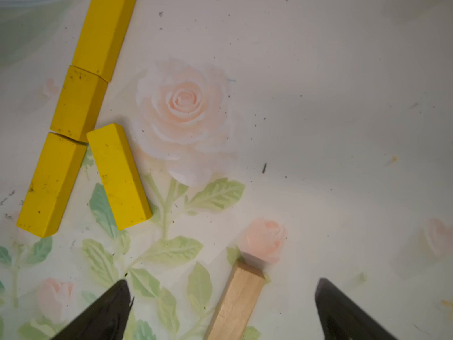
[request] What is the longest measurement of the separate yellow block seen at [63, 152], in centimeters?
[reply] Roughly 9.2 cm.
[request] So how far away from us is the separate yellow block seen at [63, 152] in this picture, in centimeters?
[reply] Roughly 17.9 cm.
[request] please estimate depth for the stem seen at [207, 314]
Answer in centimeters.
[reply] Roughly 19.9 cm.
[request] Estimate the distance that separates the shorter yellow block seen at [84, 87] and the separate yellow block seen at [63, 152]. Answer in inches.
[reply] Roughly 2.4 in.
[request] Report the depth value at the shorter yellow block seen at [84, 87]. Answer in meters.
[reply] Roughly 0.179 m.
